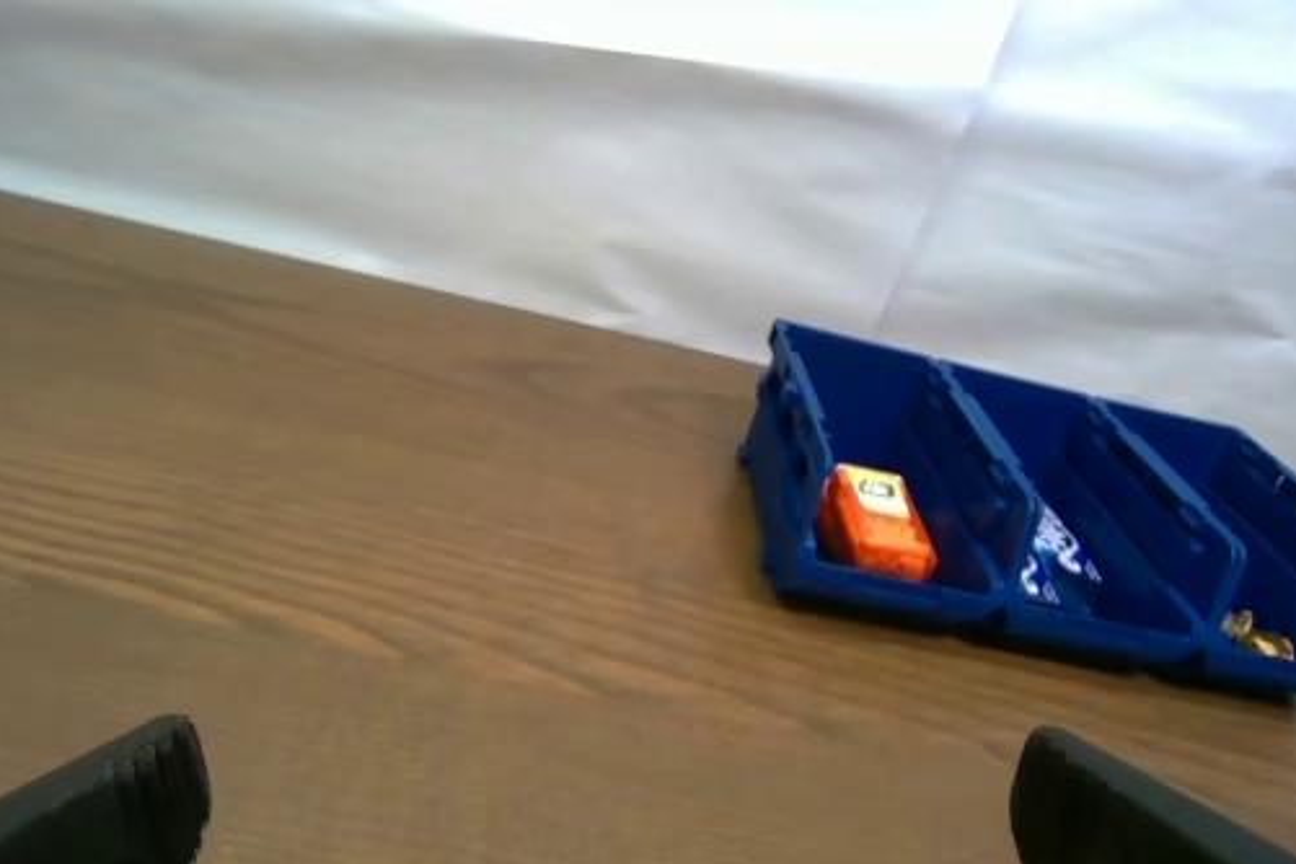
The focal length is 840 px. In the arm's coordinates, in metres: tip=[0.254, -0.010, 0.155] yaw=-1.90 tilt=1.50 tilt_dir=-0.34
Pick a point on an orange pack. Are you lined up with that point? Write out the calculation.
Orange pack: at (878, 521)
Where the gripper would land if lowered straight down: below the image
Error right in the image ≈ 0.145 m
Error up in the image ≈ 0.265 m
Image right, in the arm's axes = (cos(yaw), sin(yaw)) = (cos(-1.90), sin(-1.90)) = (-0.323, -0.946)
Image up, in the arm's axes = (-sin(yaw), cos(yaw)) = (0.946, -0.323)
Move = error right × image right + error up × image up = 0.145 × (-0.323, -0.946) + 0.265 × (0.946, -0.323) = (0.204, -0.223) m
New position = tip + move = (0.254, -0.010) + (0.204, -0.223) = (0.458, -0.233) m
Distance to move = √(0.204² + (-0.223)²) = 0.302 m
Lined up (within 0.02 m)? 0.302 ≥ 0.02, so no
